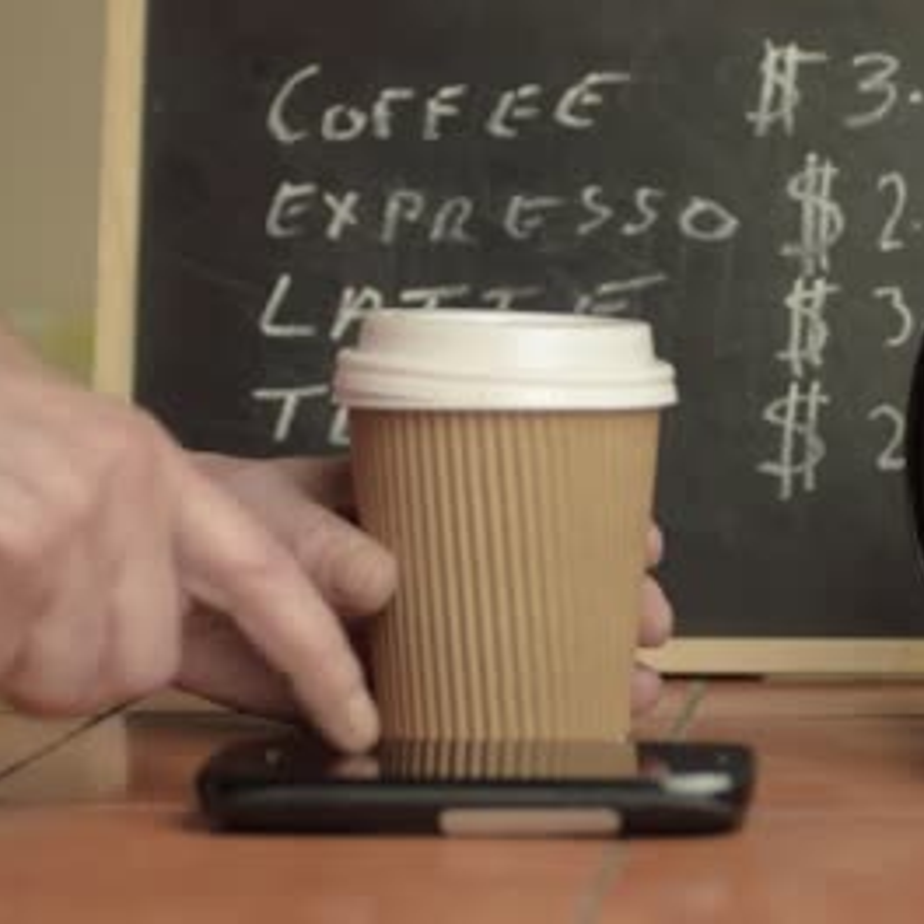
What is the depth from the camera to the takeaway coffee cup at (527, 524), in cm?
101.0
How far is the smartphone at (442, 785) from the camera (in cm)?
93.1
